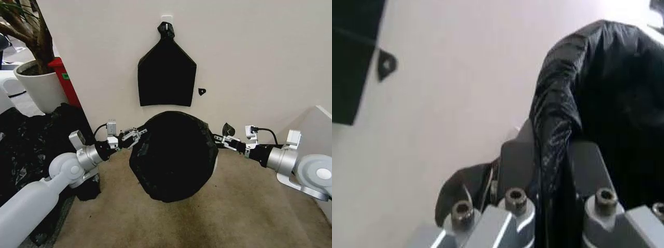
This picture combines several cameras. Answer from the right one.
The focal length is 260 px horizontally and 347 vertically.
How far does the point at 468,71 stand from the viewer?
2.465 feet

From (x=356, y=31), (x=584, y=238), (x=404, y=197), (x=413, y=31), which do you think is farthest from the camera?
(x=404, y=197)

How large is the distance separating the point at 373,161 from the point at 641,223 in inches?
23.68

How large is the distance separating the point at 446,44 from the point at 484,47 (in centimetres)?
15.3

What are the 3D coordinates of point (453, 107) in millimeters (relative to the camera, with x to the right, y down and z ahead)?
(-120, -34, 752)

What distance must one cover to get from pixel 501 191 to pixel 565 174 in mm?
29

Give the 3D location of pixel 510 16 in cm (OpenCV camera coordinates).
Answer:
(4.3, -25.1, 83.0)

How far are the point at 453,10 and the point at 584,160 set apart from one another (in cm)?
57.0

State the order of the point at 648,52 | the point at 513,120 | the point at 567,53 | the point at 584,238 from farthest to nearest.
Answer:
the point at 513,120, the point at 648,52, the point at 567,53, the point at 584,238

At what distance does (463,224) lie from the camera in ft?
0.285

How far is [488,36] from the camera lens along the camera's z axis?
0.763 metres

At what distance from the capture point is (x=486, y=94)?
873mm

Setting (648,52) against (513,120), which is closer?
(648,52)

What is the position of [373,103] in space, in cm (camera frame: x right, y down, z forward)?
(-23.9, -2.9, 53.5)

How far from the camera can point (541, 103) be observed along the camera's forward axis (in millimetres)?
127

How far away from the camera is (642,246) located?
0.213 ft

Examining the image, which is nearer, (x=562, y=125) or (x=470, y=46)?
(x=562, y=125)

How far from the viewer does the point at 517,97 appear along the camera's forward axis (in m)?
1.071

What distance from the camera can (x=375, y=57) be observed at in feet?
1.649

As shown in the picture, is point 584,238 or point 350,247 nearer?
point 584,238

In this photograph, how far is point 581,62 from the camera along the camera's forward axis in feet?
0.466

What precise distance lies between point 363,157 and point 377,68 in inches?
5.70

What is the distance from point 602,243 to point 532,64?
1030mm
